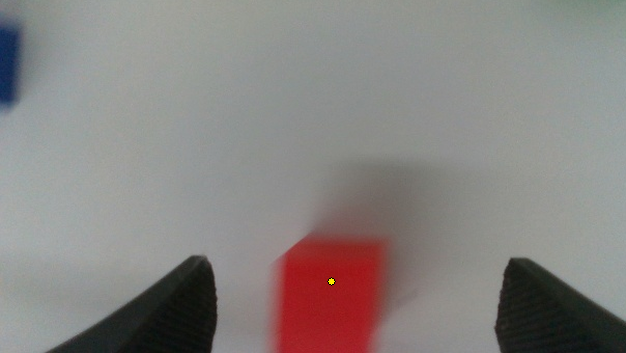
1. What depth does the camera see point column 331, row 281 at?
0.24 m
